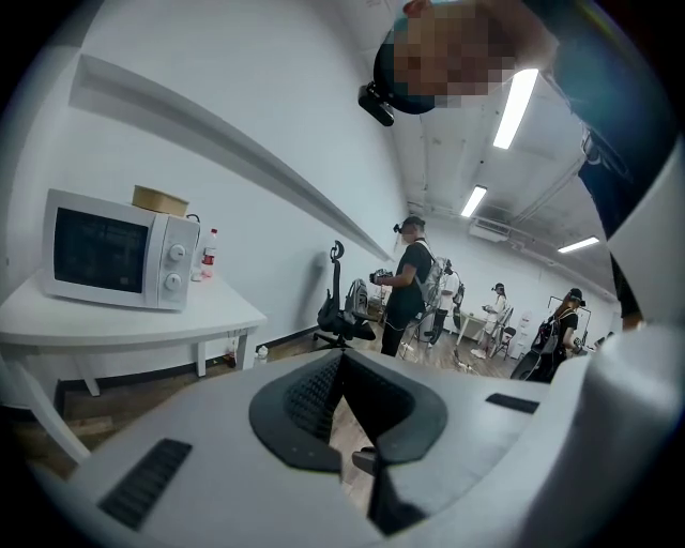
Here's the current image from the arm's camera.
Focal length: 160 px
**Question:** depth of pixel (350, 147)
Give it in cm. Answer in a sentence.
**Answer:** The camera is separated from pixel (350, 147) by 132 centimetres.

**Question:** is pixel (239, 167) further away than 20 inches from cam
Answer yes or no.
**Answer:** yes

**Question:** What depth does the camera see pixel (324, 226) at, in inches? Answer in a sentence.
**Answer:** In camera coordinates, pixel (324, 226) has a depth of 64 inches.

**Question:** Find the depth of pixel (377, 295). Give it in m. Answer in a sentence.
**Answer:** Pixel (377, 295) lies at roughly 4.09 metres from the camera.

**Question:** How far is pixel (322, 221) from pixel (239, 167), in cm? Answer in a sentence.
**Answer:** Between pixel (322, 221) and pixel (239, 167), the distance is 93 centimetres.

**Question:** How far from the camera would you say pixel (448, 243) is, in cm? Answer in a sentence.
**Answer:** The distance from the camera to pixel (448, 243) is 408 centimetres.

